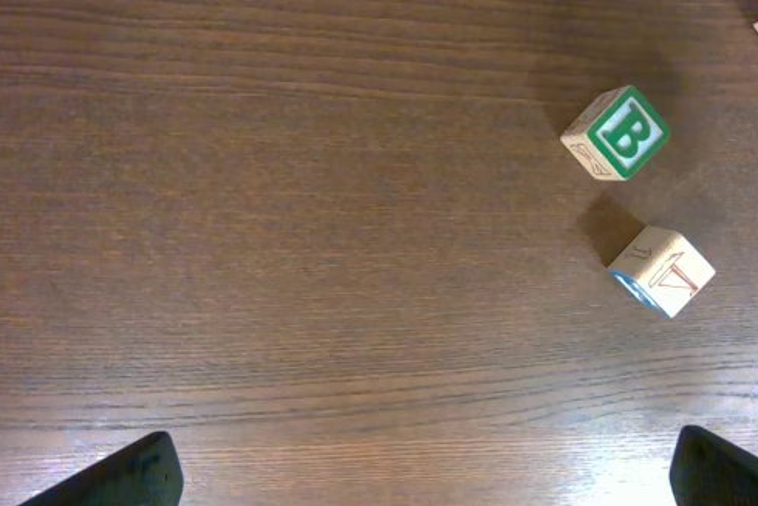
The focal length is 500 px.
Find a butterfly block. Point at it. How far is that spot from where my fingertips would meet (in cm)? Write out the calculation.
Where the fingertips would meet: at (424, 457), depth ≈ 9.5 cm
Butterfly block: at (661, 268), depth ≈ 23.5 cm
Ahead = object depth - fingertip depth = 23.5 - 9.5 = 14.0 cm
Right of the fingertips ≈ 11.0 cm
Down from the fingertips ≈ -3.9 cm
Straight-line distance = √(ahead² + right² + down²) = √(14.0² + 11.0² + (-3.9)²) = 18.2 cm
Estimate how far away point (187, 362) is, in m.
0.25
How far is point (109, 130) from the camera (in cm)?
22.8
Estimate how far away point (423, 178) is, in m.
0.25
